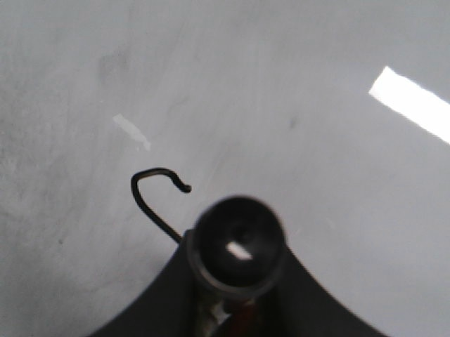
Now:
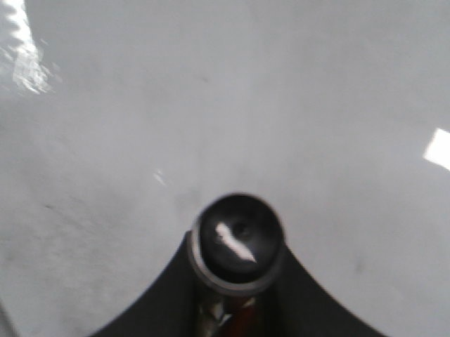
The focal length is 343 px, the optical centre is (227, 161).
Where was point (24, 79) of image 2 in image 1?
out of view
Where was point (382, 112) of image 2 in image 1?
out of view
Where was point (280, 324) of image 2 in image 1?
on the gripper
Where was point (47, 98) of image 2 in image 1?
out of view
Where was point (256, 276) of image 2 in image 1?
on the gripper
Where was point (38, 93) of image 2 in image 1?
out of view
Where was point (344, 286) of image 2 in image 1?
[284, 145]
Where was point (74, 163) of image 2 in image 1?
out of view
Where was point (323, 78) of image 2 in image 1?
out of view
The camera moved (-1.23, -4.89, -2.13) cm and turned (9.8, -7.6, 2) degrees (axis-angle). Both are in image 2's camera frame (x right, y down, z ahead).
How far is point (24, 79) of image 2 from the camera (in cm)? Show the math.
In image 1: out of view, so can't triangulate
Estimated depth ≈ 35.0 cm
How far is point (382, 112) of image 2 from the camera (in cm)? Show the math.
In image 1: out of view, so can't triangulate
Estimated depth ≈ 21.4 cm
